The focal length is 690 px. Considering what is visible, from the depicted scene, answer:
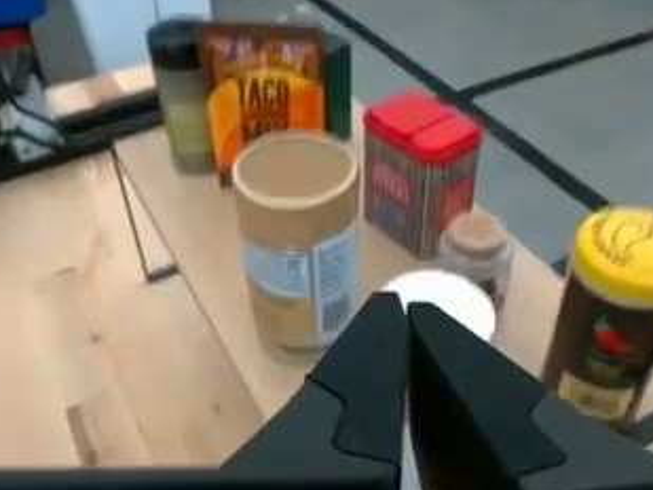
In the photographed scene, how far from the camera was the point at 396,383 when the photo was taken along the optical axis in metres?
0.076

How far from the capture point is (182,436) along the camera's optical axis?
513 millimetres

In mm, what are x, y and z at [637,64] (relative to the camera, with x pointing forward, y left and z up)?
(2407, -1120, 651)

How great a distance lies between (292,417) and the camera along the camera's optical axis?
6.8 centimetres

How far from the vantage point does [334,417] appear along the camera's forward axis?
0.222ft

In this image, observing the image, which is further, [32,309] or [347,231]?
[32,309]

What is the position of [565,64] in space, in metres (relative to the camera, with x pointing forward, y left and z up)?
(2.423, -0.863, 0.653)

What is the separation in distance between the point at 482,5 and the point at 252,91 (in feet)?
8.686

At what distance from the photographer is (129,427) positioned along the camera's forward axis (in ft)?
1.704

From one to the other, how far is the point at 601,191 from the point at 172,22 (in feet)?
5.463

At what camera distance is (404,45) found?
258.1cm

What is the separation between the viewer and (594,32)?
102.45 inches

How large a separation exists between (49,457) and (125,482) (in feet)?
1.721

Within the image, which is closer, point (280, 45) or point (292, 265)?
point (292, 265)

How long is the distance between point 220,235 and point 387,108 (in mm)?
139

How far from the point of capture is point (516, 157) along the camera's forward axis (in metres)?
2.015

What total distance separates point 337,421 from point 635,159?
2139mm

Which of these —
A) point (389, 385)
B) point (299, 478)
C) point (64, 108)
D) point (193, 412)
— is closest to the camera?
point (299, 478)

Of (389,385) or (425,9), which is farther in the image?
(425,9)

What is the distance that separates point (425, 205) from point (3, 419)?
36.5cm

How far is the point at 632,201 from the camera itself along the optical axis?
1835mm

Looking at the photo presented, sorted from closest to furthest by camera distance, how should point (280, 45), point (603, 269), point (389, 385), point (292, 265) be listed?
point (389, 385), point (603, 269), point (292, 265), point (280, 45)

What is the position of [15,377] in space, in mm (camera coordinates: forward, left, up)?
(559, 249, -105)
